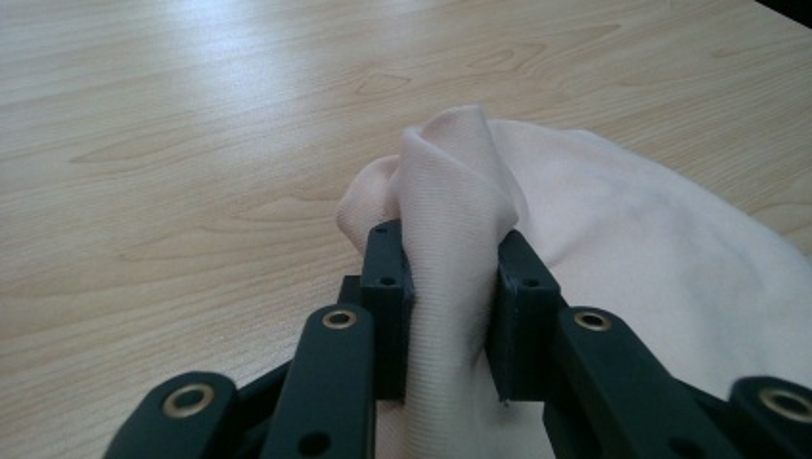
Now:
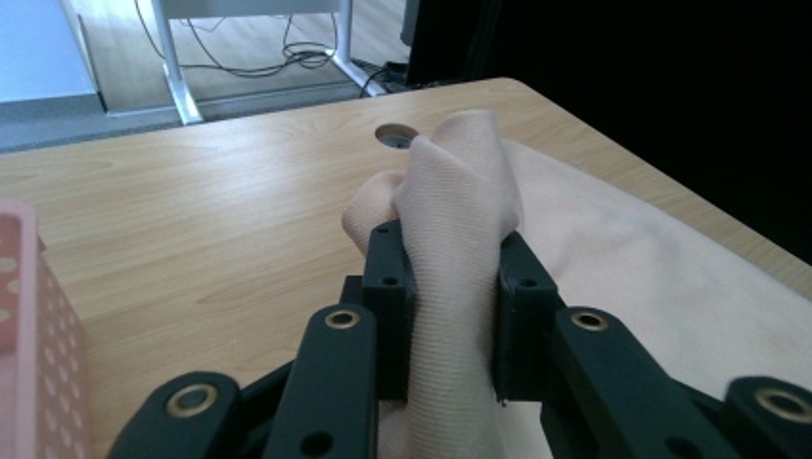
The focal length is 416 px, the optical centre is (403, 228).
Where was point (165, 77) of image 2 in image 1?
out of view
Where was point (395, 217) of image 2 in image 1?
moved
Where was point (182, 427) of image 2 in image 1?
on the gripper
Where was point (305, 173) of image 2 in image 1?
[262, 0]
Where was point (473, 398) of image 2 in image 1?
moved
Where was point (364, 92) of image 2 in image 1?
out of view
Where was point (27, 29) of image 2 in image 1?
out of view
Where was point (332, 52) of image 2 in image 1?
out of view
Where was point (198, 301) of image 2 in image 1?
[73, 160]
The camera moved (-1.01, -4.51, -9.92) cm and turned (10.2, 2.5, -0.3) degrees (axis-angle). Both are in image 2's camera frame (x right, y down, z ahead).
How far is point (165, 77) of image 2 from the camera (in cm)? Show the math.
Match in image 1: out of view, so can't triangulate
Depth by eye ~ 164.1 cm
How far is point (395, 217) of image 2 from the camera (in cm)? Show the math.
Match in image 1: it moved, so can't triangulate
Depth by eye ~ 11.8 cm
